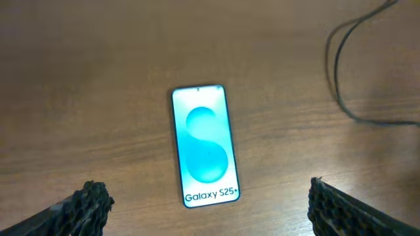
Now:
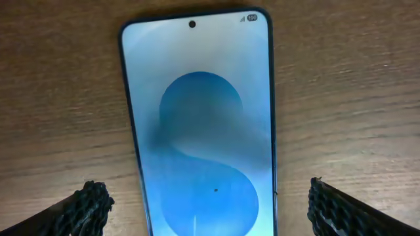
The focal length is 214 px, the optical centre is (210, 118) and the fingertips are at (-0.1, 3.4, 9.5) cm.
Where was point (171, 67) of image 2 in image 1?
[191, 105]
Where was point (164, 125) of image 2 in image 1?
[188, 126]
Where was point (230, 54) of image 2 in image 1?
[211, 99]
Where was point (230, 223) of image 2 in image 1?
[216, 169]
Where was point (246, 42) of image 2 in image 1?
[217, 96]
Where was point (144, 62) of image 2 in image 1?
[180, 103]
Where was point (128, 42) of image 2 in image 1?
[175, 97]
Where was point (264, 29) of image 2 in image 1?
[222, 91]
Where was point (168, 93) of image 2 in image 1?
[189, 114]
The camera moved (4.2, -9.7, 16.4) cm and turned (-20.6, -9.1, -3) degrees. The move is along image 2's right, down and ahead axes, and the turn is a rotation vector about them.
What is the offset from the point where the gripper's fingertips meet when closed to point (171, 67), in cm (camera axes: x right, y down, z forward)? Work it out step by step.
Match in image 1: (191, 105)
Lens distortion: small
Without the rotation = (191, 105) rotated by (20.6, 9.1, 3) degrees = (228, 22)
Shift in x = 228 - 171 = 57 px
Pixels from centre = 228 - 210 = 18 px
Depth = (focal length * move right - pixels from centre * move ahead) / shift = (214 * 4.2 - 18 * 16.4) / 57 = (898.8 - 295.2) / 57 = 603.6 / 57 = 10.6 cm
Right of the camera = (x - centre x) * depth / focal length = (171 - 210) * 10.6 / 214 = -1.9 cm
Down from the camera = (y - centre y) * depth / focal length = (67 - 118) * 10.6 / 214 = -2.5 cm
Offset = (right, down, depth) - fingertips = (-1.9, -2.5, 10.6) - (-0.1, 3.4, 9.5) = (-1.8, -5.9, 1.1) cm
Between the fingers? no
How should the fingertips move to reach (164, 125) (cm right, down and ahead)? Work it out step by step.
Match in image 1: (188, 126)
Lens distortion: small
Without the rotation = (188, 126) rotated by (20.6, 9.1, 3) degrees = (224, 46)
Shift in y = 46 - 125 = -79 px
Pixels from centre = 46 - 118 = -72 px
Depth = (focal length * move down - pixels from centre * move ahead) / shift = (214 * (-9.7) - (-72) * 16.4) / (-79) = (-2075.8 - (-1180.8)) / (-79) = -895 / (-79) = 11.3 cm
Right of the camera = (x - centre x) * depth / focal length = (164 - 210) * 11.3 / 214 = -2.4 cm
Down from the camera = (y - centre y) * depth / focal length = (125 - 118) * 11.3 / 214 = 0.4 cm
Offset = (right, down, depth) - fingertips = (-2.4, 0.4, 11.3) - (-0.1, 3.4, 9.5) = (-2.3, -3.0, 1.8) cm
Between the fingers? no
